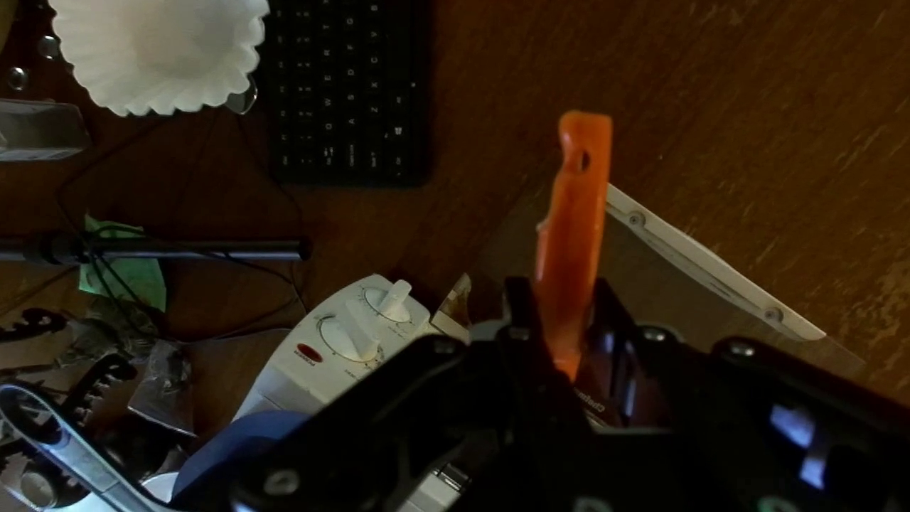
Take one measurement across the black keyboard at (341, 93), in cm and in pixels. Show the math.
Actual size ≈ 13.5 cm
Endpoints: (263, 93), (426, 93)
Size in pixels = 426 - 263 = 163 px
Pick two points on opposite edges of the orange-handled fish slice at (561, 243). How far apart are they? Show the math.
Actual size ≈ 1.8 cm
Endpoints: (538, 240), (599, 250)
Size in pixels = √((599 - 538)² + (250 - 240)²) = 62 px
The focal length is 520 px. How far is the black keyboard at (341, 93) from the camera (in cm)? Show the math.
Distance from the camera = focal length · actual size / size in pixels = 520 · 13.5 / 163 = 43.1 cm
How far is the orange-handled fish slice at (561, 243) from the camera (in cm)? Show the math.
Distance from the camera = focal length · actual size / size in pixels = 520 · 1.8 / 62 = 15.1 cm
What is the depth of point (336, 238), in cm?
47.1
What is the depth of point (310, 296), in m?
0.488
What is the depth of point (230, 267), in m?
0.498
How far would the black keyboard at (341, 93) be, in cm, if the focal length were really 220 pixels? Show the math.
Distance from the camera = focal length · actual size / size in pixels = 220 · 13.5 / 163 = 18.2 cm
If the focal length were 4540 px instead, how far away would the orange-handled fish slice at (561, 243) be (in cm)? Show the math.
Distance from the camera = focal length · actual size / size in pixels = 4540 · 1.8 / 62 = 131.8 cm
